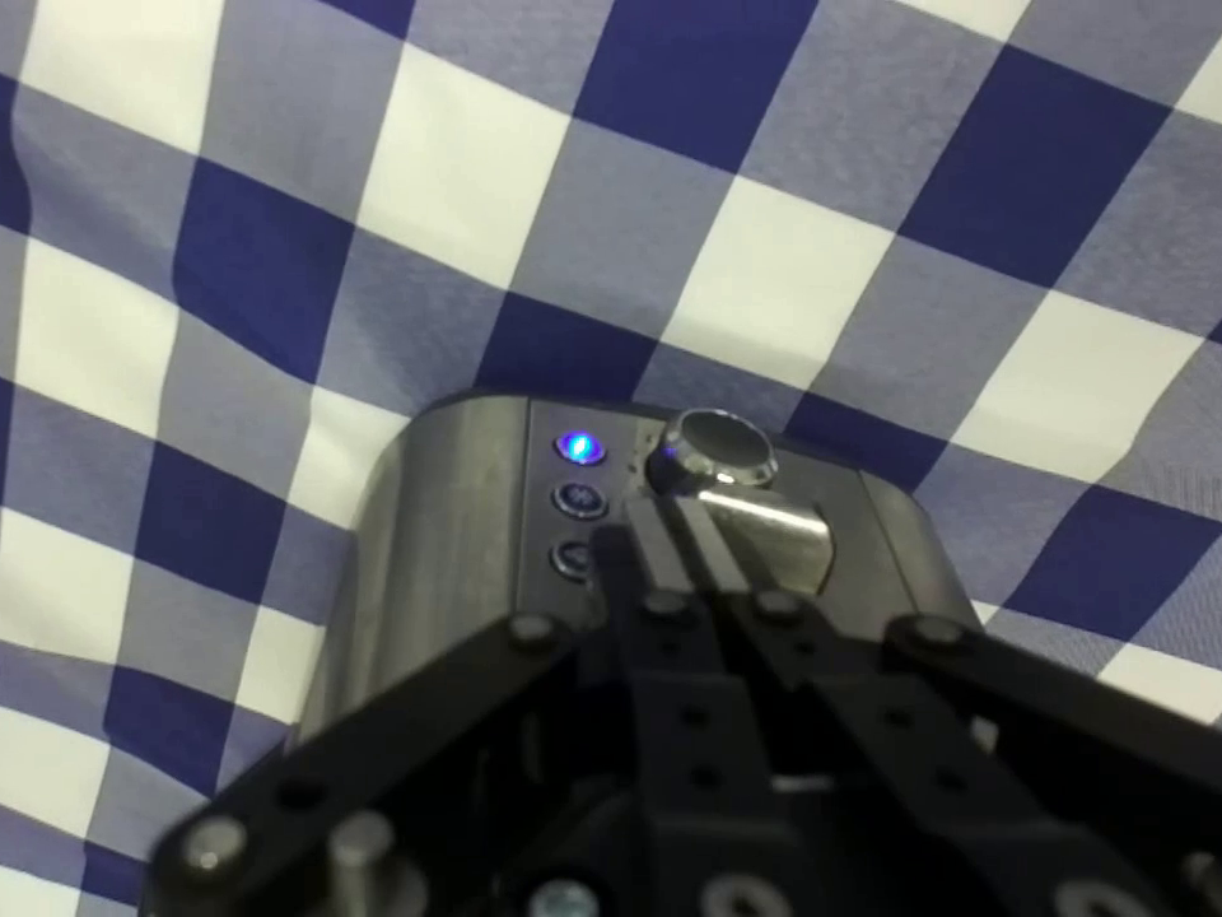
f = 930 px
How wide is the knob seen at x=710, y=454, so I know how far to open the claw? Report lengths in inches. 1.0 in
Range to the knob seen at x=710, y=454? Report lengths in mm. 198 mm
